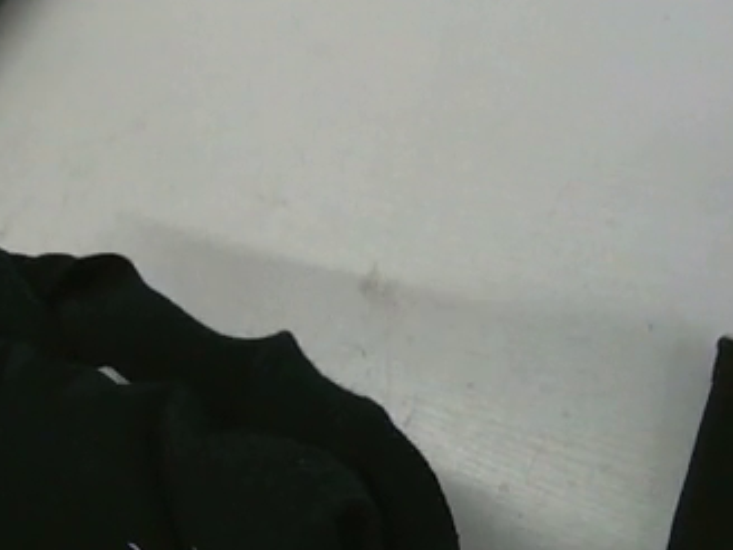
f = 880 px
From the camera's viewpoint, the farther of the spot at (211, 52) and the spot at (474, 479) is the spot at (211, 52).
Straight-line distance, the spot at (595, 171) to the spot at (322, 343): 123 mm.
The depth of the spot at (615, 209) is 332 mm.
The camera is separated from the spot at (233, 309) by 356 mm.
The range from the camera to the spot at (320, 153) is 361 mm.
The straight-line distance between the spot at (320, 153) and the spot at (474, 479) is 142 mm.
